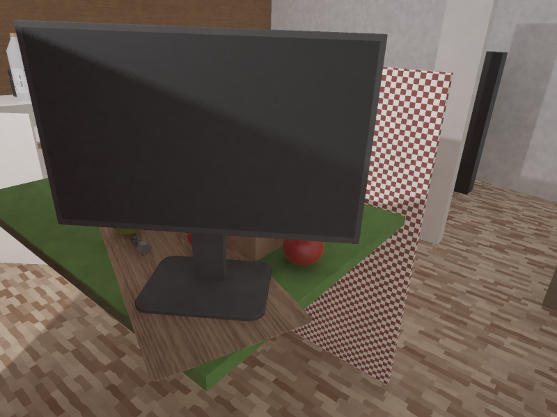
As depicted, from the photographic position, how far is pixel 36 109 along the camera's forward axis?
597 millimetres

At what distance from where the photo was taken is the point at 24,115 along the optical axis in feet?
5.532

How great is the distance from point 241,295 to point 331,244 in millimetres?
279

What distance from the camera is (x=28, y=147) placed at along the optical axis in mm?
1745

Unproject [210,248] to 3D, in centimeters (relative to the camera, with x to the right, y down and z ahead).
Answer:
(-11.9, 7.0, 68.7)

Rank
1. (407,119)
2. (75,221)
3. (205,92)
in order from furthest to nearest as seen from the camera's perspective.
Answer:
(407,119) > (75,221) > (205,92)

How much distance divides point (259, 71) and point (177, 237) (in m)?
0.463

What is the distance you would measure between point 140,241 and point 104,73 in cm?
36.6

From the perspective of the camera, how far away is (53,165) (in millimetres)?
632

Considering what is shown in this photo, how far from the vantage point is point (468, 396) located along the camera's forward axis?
135.7cm

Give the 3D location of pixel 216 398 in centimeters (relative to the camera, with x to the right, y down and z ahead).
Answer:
(-20.6, 63.8, 131.4)

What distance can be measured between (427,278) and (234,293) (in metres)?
1.586

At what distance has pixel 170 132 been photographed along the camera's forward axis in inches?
23.45

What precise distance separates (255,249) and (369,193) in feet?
1.760

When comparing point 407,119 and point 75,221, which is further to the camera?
point 407,119

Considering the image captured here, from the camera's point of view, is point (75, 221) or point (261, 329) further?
point (75, 221)

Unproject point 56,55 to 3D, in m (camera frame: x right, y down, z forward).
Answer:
(-0.318, -0.220, 0.562)

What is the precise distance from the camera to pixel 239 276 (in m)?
0.732

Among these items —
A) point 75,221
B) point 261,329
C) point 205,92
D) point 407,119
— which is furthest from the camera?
point 407,119

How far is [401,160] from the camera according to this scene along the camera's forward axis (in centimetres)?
110.0

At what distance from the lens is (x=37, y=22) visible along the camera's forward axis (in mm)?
546

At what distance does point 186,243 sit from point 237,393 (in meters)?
0.736

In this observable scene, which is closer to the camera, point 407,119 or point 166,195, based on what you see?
point 166,195
